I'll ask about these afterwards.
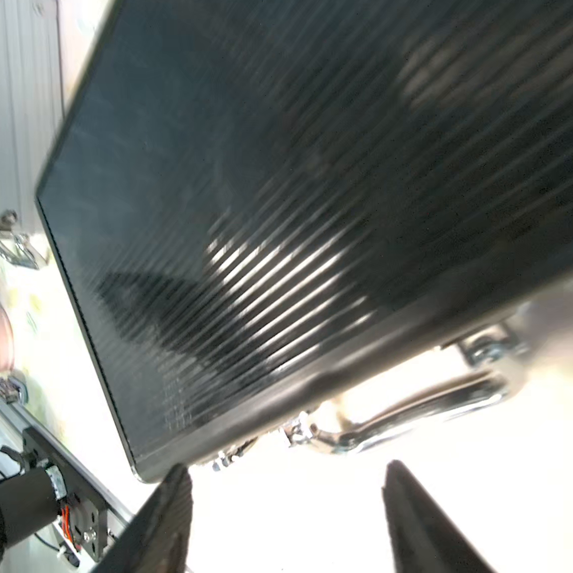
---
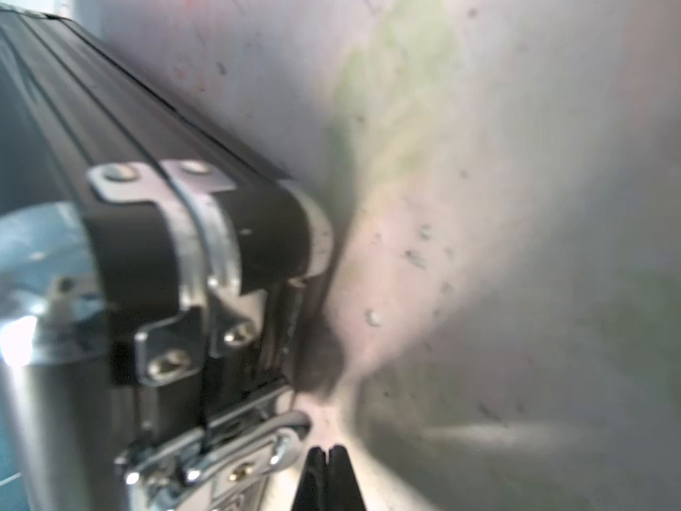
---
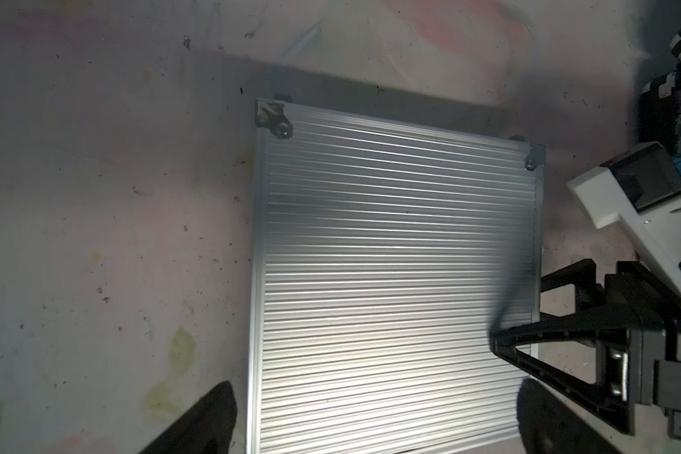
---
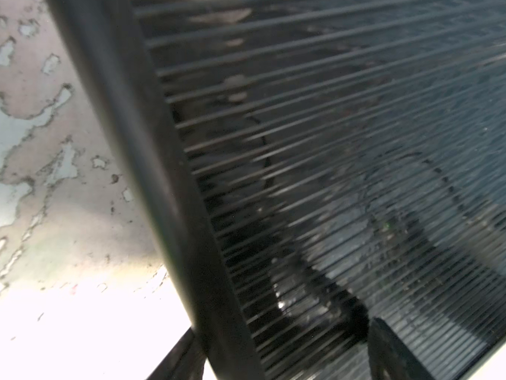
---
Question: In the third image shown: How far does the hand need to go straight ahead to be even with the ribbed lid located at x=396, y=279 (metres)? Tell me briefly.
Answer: Close to 0.086m.

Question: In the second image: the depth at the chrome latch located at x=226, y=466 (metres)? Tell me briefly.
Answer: Looks like 0.078m.

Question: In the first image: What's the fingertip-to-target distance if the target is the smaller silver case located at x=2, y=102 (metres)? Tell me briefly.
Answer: The gap is 0.360m.

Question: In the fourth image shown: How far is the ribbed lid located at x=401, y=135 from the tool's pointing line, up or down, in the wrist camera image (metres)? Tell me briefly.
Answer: You need 0.061m up.

